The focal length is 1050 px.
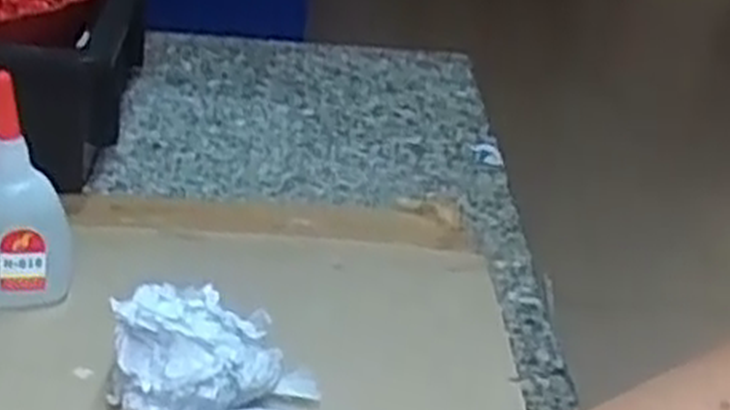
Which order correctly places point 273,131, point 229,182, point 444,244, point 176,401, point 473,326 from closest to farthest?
point 176,401 < point 473,326 < point 444,244 < point 229,182 < point 273,131

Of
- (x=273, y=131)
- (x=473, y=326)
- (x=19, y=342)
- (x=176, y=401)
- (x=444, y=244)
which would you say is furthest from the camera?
(x=273, y=131)

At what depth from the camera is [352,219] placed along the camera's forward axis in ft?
2.022

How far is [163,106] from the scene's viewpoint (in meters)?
0.780

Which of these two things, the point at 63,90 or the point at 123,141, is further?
the point at 123,141

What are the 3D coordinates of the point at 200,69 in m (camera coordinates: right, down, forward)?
(-0.135, -0.112, 0.863)

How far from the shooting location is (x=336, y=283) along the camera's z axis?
550 mm

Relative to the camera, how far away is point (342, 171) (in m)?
0.692

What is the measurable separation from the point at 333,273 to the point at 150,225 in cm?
10.9

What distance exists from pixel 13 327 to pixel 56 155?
156 millimetres

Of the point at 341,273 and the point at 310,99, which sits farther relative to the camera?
the point at 310,99

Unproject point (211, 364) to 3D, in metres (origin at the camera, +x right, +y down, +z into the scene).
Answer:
(-0.059, 0.062, 0.405)

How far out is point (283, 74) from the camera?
86.9 centimetres

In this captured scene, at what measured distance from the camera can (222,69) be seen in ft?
2.847

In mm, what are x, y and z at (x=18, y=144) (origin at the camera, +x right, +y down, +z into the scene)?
(-156, -27, 471)

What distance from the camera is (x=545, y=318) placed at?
0.536 m

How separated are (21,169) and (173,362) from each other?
132mm

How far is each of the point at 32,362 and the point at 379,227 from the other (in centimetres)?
21.7

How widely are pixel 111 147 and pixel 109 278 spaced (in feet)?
0.556

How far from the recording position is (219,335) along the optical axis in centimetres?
43.4

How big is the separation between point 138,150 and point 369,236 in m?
0.197

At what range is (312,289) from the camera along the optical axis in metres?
0.551
